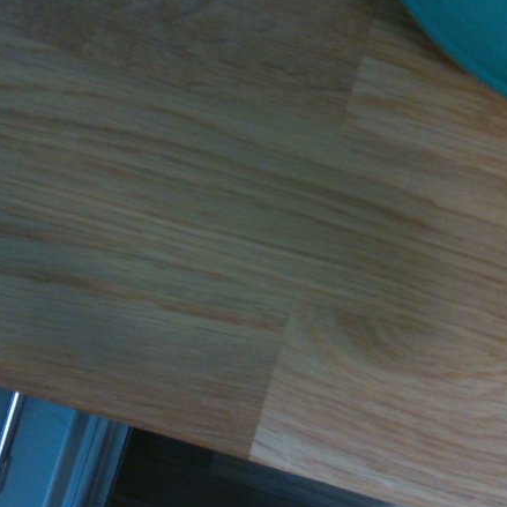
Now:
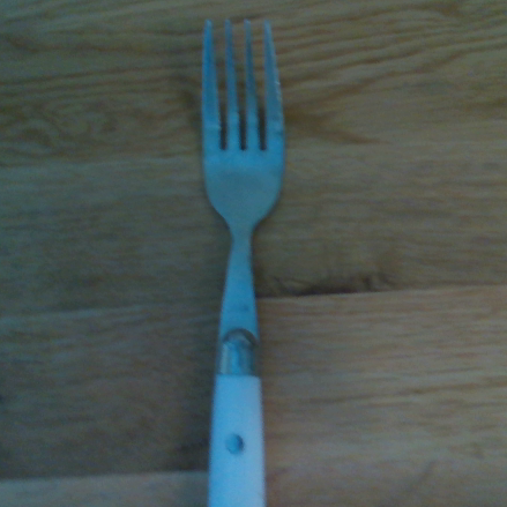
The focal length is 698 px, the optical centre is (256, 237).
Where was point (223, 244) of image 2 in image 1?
out of view
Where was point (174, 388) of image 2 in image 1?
out of view
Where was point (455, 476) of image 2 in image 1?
out of view
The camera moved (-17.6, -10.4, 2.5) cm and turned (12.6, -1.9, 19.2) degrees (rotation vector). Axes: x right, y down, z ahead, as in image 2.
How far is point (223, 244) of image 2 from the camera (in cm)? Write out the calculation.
Same point in image 1: out of view, so can't triangulate
Estimated depth ≈ 22.8 cm
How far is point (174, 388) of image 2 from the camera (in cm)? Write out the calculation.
Same point in image 1: out of view, so can't triangulate
Estimated depth ≈ 22.0 cm
